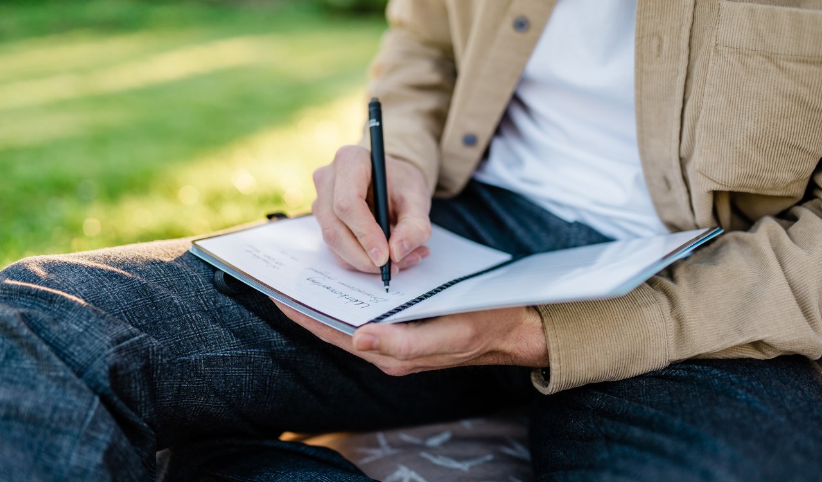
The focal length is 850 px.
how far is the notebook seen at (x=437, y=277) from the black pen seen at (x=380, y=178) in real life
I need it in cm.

Approx. 8.8cm

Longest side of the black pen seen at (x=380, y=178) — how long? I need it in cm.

Approx. 14.8cm

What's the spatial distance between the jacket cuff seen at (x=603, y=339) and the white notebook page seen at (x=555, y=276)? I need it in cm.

Approx. 6.6cm

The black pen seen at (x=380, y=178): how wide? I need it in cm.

Approx. 1.0cm

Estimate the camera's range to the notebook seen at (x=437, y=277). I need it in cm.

Approx. 64.2cm

